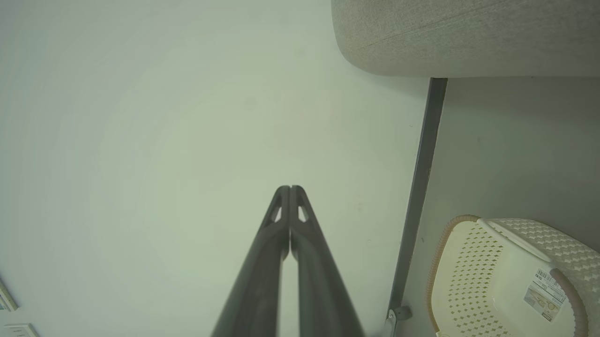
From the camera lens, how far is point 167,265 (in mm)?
666

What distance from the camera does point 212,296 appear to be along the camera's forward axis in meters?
0.750

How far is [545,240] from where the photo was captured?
1.067 ft

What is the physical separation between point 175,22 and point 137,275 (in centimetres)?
66.6

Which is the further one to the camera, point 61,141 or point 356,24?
point 61,141

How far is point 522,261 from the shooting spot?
0.435 metres

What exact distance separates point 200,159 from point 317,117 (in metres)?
0.301

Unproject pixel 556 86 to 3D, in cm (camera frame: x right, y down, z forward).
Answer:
(41.8, -16.3, 35.4)

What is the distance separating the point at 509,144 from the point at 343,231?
1.512ft

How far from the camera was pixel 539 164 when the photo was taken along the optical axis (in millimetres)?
397

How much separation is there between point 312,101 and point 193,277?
2.027ft

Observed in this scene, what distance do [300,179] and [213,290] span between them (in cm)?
46.6

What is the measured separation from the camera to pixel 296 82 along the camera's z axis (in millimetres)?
516

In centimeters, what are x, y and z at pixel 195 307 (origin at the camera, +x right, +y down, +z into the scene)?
(-35.2, 40.6, 75.7)

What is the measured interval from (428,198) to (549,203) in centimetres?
32.3

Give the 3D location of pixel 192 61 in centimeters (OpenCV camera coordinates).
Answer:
(-22.1, -25.3, 46.1)

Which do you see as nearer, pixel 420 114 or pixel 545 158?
pixel 545 158

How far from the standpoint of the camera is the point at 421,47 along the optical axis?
0.755 ft

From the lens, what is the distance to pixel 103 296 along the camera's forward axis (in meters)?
0.654

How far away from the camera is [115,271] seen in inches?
24.96

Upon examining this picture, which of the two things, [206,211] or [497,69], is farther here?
[206,211]

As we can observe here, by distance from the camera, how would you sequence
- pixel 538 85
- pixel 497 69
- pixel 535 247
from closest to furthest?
pixel 497 69 < pixel 535 247 < pixel 538 85

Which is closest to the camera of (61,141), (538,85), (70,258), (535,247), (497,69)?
(497,69)
